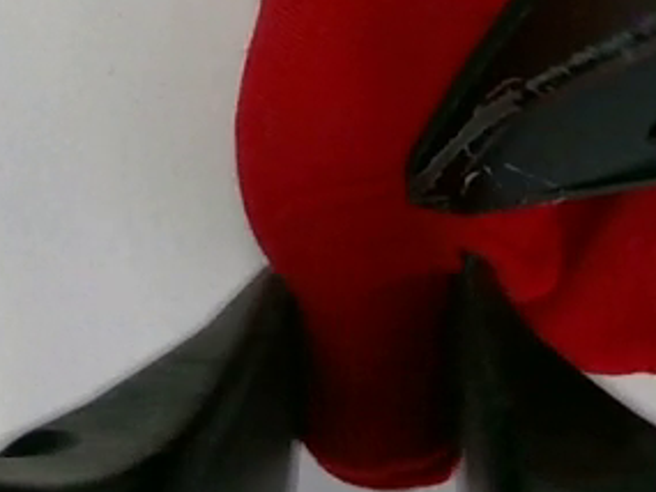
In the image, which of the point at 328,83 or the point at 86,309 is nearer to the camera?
the point at 328,83

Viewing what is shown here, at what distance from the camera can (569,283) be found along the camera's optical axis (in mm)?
148

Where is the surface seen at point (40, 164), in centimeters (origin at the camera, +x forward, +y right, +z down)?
(15.5, -4.8, -1.4)

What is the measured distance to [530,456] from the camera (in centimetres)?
6.9

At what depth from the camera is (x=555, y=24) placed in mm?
95

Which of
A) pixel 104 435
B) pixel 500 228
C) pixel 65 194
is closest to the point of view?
pixel 104 435

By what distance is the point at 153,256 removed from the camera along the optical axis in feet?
0.54

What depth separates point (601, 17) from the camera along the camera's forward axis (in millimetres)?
84

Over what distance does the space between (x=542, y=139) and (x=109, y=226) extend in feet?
0.26

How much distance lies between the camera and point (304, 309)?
0.13 m

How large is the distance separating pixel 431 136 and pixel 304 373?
3.9cm

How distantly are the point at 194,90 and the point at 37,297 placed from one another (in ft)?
0.16

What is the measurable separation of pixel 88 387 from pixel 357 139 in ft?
0.28

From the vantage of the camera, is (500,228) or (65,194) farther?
(65,194)

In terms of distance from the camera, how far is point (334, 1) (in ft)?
0.38

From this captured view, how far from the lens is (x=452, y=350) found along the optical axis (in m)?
0.13

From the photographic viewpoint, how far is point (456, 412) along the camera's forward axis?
0.13 metres

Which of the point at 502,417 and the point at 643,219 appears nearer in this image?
the point at 502,417

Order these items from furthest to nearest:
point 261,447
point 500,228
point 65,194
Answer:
point 65,194 → point 500,228 → point 261,447

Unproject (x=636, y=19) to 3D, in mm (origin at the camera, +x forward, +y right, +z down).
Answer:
(77, 27, -20)

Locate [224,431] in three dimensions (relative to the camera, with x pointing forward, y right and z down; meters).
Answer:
(0.089, -0.010, 0.017)

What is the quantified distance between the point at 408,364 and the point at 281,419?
19 mm
